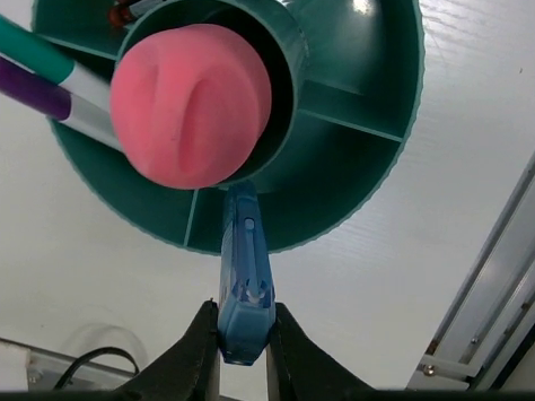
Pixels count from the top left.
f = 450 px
**Question:** To move the teal organiser cup at column 358, row 115 toward the frame edge it is already nearest, should the wrist yaw right or left?
**Answer:** Left.

**Question:** If this photo were flipped horizontally, which side of the teal organiser cup at column 358, row 115 would the pink marker at column 191, row 106 appear on, left or right?
**Answer:** Right.

**Question:** If you swept your eyes up from the bottom edge of the picture, which of the pink marker at column 191, row 106 or the blue stick at column 246, row 266 would you come to first?
**Answer:** The blue stick.

**Question:** With y measured upward from the image's bottom edge, which of the blue stick at column 246, row 266 or the teal organiser cup at column 358, row 115 comes first when sorting by y ascending?
**Answer:** The blue stick.

